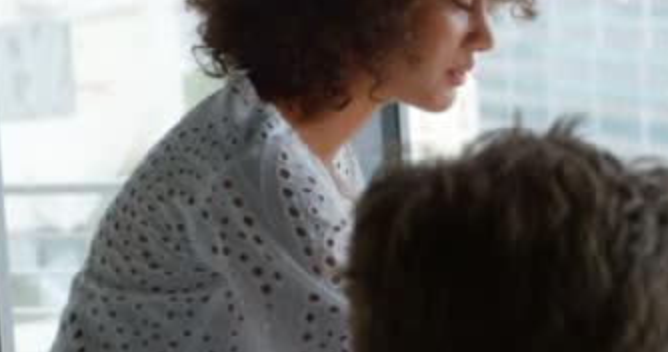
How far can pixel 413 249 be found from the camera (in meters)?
0.95

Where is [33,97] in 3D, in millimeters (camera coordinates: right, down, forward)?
(-550, -145, 2972)

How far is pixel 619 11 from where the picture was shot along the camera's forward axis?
2.66 metres

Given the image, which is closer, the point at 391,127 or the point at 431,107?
the point at 431,107

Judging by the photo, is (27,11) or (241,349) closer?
(241,349)

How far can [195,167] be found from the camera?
57.9 inches

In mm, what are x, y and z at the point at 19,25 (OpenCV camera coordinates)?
(-570, -274, 2943)

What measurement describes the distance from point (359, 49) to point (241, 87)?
119mm

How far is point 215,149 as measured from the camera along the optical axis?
1471 millimetres

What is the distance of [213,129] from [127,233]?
0.12m

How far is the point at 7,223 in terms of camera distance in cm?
299

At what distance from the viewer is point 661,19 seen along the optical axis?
2652mm

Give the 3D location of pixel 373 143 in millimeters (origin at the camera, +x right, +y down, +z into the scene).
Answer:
(66, -56, 2734)

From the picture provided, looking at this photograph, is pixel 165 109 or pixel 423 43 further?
pixel 165 109

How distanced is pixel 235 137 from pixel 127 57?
148 cm

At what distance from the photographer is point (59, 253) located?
9.99 ft

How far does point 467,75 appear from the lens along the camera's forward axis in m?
1.64

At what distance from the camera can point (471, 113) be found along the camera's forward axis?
2.76 m

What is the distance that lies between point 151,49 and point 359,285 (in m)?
1.96

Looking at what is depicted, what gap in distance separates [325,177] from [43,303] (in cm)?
172

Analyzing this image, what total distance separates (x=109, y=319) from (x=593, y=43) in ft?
4.61
